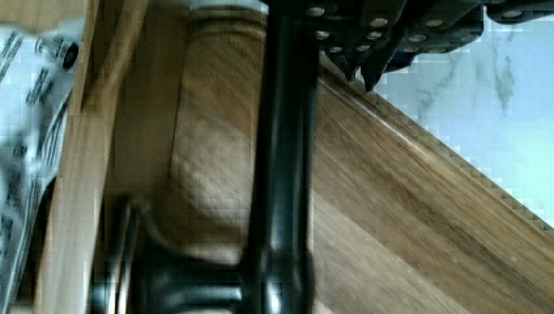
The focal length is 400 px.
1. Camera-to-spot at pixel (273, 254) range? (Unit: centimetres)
About 13.0 centimetres from the camera.
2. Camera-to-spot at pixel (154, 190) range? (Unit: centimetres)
About 17.0 centimetres from the camera.
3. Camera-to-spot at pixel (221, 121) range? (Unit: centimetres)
About 20.7 centimetres from the camera.
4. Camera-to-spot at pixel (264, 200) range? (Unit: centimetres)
About 13.6 centimetres from the camera.
